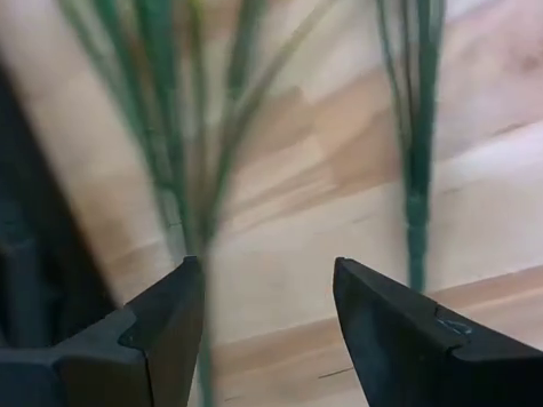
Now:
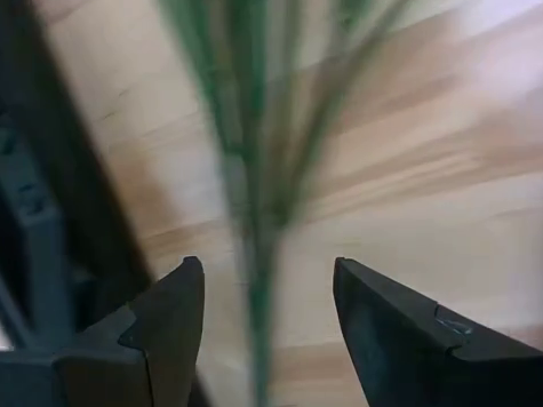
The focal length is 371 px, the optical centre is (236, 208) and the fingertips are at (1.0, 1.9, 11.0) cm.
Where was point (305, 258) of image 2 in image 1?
[227, 268]
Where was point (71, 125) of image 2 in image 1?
[44, 175]
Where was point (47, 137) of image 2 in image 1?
[25, 184]
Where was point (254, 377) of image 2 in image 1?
[199, 374]
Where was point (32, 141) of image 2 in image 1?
[14, 187]
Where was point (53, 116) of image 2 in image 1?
[30, 168]
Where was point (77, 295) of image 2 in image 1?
[50, 312]
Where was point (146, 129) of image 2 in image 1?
[102, 175]
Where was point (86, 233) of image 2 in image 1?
[56, 258]
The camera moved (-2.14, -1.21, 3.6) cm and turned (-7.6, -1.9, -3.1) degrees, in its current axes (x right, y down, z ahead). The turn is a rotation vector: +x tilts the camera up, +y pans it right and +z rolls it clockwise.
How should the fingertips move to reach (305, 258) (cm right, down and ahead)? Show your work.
Same point in image 1: (227, 268)
Lens distortion: small
Corrected for the turn = (227, 268) rotated by (7.6, 1.9, 3.1) degrees = (237, 218)
Shift in x = 237 - 305 = -68 px
Pixels from centre = 237 - 236 = 1 px
Depth = (focal length × move right - pixels from centre × move ahead) / shift = (371 × (-2.14) - 1 × 3.6) / (-68) = (-793.94 - 3.6) / (-68) = -797.54 / (-68) = 11.7 cm
Right of the camera = (x - centre x) × depth / focal length = (305 - 236) × 11.7 / 371 = 2.2 cm
Down from the camera = (y - centre y) × depth / focal length = (258 - 208) × 11.7 / 371 = 1.6 cm
From the fingertips = (right, down, depth) - fingertips = (2.2, 1.6, 11.7) - (1.0, 1.9, 11.0) = (1.2, -0.3, 0.7) cm
Between the fingers? maybe
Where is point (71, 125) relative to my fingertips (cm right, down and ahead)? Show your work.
Same point in image 1: (44, 175)
Lens distortion: small
Corrected for the turn = (44, 175) rotated by (7.6, 1.9, 3.1) degrees = (59, 115)
Shift in x = 59 - 71 = -12 px
Pixels from centre = 59 - 236 = -177 px
Depth = (focal length × move right - pixels from centre × move ahead) / shift = (371 × (-2.14) - (-177) × 3.6) / (-12) = (-793.94 - (-637.2)) / (-12) = -156.74 / (-12) = 13.1 cm
Right of the camera = (x - centre x) × depth / focal length = (71 - 236) × 13.1 / 371 = -5.8 cm
Down from the camera = (y - centre y) × depth / focal length = (125 - 208) × 13.1 / 371 = -2.9 cm
From the fingertips = (right, down, depth) - fingertips = (-5.8, -2.9, 13.1) - (1.0, 1.9, 11.0) = (-6.8, -4.8, 2.1) cm
Between the fingers? no
